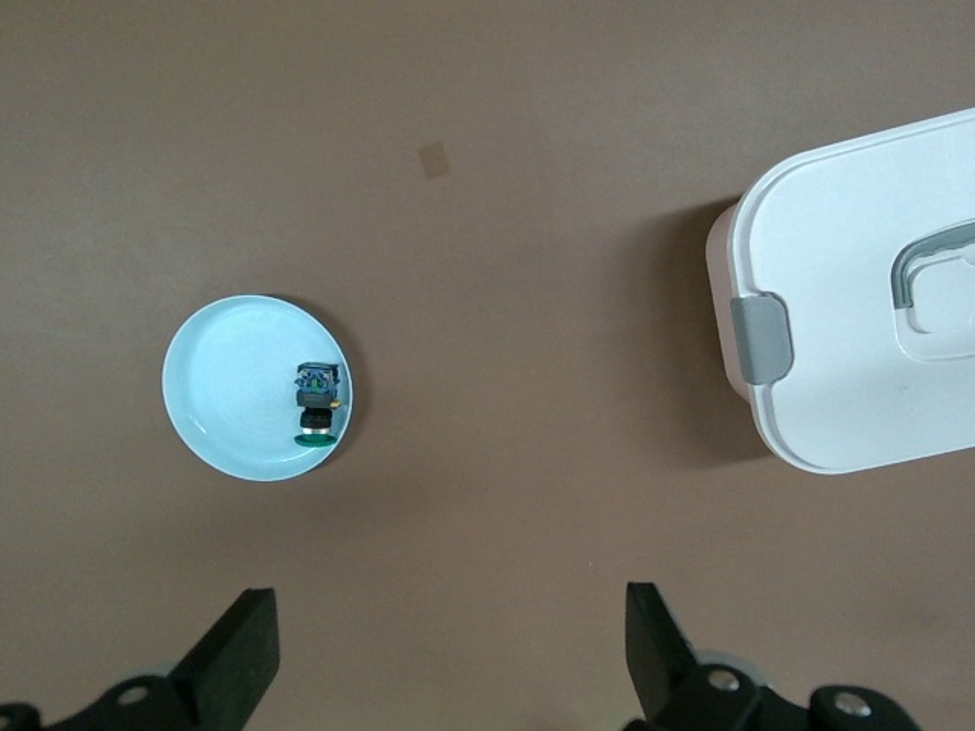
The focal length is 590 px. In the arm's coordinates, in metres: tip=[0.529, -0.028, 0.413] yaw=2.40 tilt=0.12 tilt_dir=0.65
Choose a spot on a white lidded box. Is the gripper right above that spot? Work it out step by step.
White lidded box: pixel (855, 303)
Going straight down, the gripper lands at: (491, 348)
Gap right in the image ≈ 0.261 m
Gap up in the image ≈ 0.052 m
Image right, in the arm's axes = (cos(yaw), sin(yaw)) = (cos(2.40), sin(2.40)) = (-0.737, 0.675)
Image up, in the arm's axes = (-sin(yaw), cos(yaw)) = (-0.675, -0.737)
Move = gap right · image right + gap up · image up = 0.261 · (-0.737, 0.675) + 0.052 · (-0.675, -0.737) = (-0.227, 0.138) m
New position = tip + move = (0.529, -0.028) + (-0.227, 0.138) = (0.302, 0.110) m
Distance to move = √((-0.227)² + 0.138²) = 0.266 m
Lined up (within 0.02 m)? 0.266 ≥ 0.02, so no
